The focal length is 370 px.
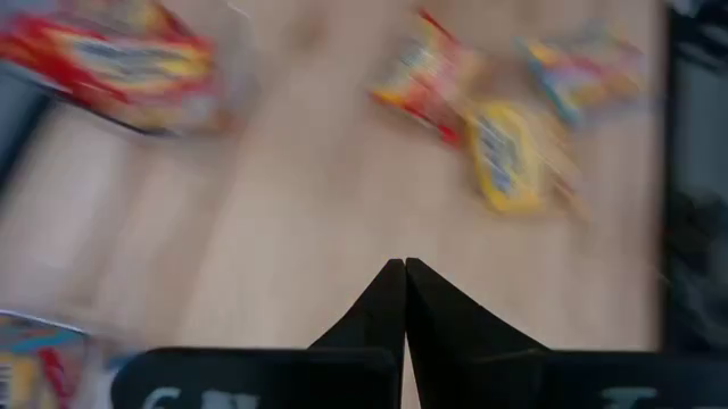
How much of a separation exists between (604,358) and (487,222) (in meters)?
0.387

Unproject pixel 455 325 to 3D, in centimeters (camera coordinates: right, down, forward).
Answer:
(1.6, 2.1, 6.6)

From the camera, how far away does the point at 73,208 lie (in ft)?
1.321

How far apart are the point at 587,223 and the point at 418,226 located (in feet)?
0.625

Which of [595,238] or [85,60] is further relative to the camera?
[595,238]

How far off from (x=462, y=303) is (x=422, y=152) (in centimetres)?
36.6

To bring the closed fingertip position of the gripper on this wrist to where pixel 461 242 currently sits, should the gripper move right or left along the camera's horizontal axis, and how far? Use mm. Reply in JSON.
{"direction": "right", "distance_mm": 92}

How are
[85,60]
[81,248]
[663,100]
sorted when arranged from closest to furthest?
[85,60]
[81,248]
[663,100]

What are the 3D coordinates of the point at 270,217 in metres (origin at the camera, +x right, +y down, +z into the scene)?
(-0.106, 0.010, 0.405)

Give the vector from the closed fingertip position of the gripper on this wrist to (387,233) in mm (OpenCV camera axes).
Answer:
(12, 8, 292)

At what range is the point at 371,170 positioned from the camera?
42.2cm

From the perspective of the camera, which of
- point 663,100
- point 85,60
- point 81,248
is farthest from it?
point 663,100

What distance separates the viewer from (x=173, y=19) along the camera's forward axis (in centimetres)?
40.3

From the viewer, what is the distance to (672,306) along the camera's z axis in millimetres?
381

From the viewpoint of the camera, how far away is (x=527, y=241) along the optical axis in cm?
40.1

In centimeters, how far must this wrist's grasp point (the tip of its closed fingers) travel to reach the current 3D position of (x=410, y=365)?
28.9

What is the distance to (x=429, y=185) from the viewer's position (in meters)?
0.417

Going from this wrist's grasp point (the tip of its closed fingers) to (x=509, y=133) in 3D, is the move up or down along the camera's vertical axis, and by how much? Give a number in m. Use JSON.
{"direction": "up", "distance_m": 0.099}

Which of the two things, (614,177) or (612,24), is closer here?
(614,177)

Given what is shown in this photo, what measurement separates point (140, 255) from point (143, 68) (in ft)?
0.627

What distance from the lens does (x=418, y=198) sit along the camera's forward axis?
0.413 metres

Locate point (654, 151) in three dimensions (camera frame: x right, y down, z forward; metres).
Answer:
(0.344, -0.068, 0.436)

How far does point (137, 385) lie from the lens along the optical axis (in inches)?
1.43

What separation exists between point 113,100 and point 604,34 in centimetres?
54.4

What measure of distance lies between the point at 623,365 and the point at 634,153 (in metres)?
0.502

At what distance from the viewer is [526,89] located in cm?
45.6

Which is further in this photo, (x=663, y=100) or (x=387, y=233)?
(x=663, y=100)
